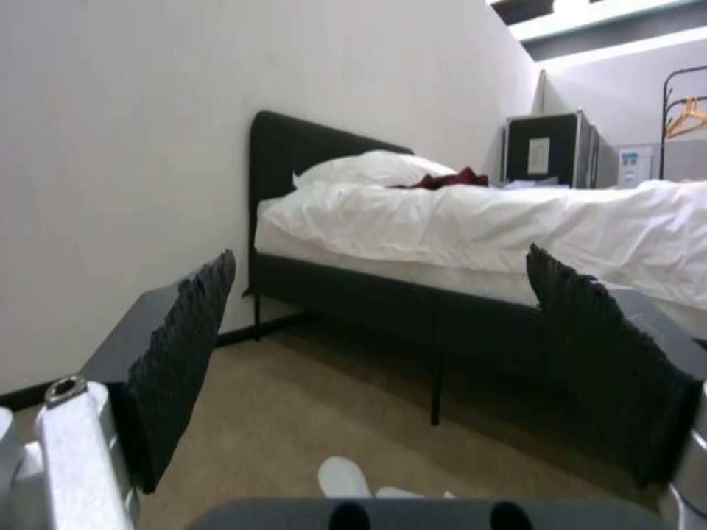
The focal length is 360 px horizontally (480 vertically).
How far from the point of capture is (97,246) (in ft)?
4.06

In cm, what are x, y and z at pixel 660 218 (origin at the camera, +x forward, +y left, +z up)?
(73.7, -63.7, 7.4)

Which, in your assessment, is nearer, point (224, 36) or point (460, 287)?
point (460, 287)

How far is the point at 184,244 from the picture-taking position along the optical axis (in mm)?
1474

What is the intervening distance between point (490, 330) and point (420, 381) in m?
0.45

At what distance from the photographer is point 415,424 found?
1099mm

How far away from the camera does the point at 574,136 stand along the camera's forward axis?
363.9 cm

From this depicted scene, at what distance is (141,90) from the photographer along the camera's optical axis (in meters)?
1.29

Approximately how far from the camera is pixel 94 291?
1245 millimetres

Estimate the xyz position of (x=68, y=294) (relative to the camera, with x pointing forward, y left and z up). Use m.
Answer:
(1.188, 0.951, -0.073)

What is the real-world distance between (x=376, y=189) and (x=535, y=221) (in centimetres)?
55.7

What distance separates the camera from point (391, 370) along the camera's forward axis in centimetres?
144.8

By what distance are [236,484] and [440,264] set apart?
0.69 m

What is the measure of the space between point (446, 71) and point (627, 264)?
2.55 m

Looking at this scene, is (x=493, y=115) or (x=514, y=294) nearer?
(x=514, y=294)

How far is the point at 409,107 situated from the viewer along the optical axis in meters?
2.60

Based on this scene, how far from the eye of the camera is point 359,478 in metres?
0.88

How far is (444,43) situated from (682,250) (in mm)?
2597

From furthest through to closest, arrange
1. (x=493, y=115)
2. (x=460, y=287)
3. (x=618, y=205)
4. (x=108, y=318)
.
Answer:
(x=493, y=115) > (x=108, y=318) > (x=460, y=287) > (x=618, y=205)

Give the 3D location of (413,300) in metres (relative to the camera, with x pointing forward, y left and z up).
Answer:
(1.128, -0.188, -0.082)

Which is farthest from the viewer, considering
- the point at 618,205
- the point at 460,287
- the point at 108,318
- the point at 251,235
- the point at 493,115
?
the point at 493,115

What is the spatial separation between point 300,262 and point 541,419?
96.2cm

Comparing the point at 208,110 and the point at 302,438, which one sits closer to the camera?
the point at 302,438
